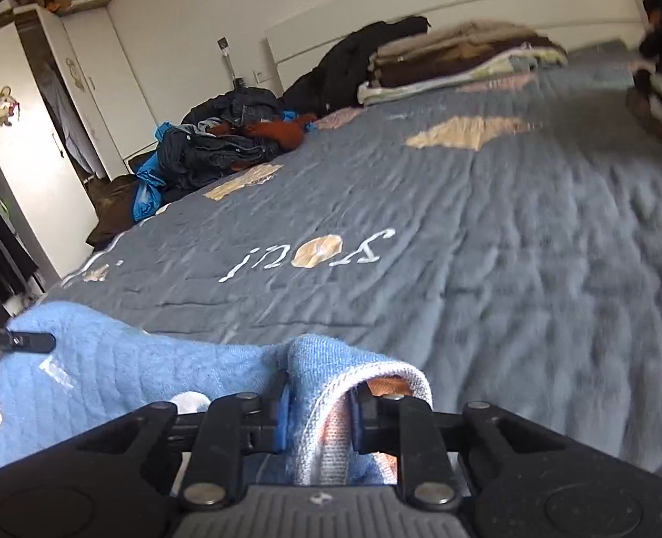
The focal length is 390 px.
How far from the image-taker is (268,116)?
108.9cm

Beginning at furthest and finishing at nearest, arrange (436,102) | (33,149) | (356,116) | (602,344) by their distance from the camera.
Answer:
(33,149) → (356,116) → (436,102) → (602,344)

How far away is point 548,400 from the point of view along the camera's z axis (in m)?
0.173

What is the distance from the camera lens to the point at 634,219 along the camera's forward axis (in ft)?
0.851

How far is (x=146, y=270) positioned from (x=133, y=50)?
2.454m

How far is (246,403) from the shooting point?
93 mm

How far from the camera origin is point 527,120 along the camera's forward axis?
60.0 cm

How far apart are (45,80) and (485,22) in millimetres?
2403

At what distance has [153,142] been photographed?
2.466 m

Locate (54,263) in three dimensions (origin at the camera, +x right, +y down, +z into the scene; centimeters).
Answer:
(-156.7, -4.9, 183.4)

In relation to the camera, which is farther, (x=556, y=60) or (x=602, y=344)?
(x=556, y=60)

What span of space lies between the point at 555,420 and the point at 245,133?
1.068 metres

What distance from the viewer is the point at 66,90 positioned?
184.2 centimetres

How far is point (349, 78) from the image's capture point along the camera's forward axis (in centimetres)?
128.0

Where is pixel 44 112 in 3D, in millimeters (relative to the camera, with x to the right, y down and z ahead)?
(-1615, -915, 1660)

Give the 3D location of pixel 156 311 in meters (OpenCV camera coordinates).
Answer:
(-0.221, 0.053, 0.461)

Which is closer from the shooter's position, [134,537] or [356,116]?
[134,537]

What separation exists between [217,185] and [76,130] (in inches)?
65.75

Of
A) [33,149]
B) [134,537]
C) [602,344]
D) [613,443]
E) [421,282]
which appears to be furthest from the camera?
[33,149]

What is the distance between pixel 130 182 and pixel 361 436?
1673 millimetres

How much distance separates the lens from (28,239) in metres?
1.746

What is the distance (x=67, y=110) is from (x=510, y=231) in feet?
8.344

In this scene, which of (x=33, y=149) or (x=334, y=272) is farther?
(x=33, y=149)
